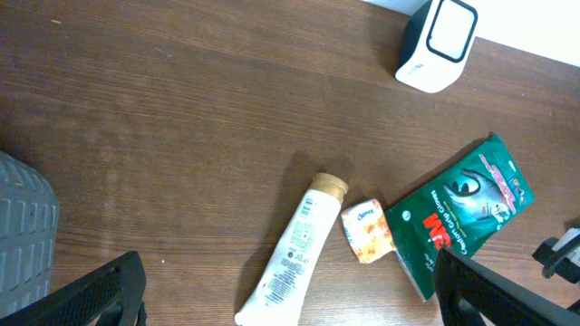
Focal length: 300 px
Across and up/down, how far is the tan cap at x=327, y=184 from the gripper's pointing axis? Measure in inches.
right by 1.8 in, then down by 4.5 in
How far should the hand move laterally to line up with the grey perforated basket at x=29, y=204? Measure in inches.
left by 7.9 in
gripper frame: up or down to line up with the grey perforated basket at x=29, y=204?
down
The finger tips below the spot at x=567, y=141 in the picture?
yes
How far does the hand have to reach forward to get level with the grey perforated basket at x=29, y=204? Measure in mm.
about 115 mm
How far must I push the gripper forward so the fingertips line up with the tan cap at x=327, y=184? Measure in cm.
about 25.1 cm
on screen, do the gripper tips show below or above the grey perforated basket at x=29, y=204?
below
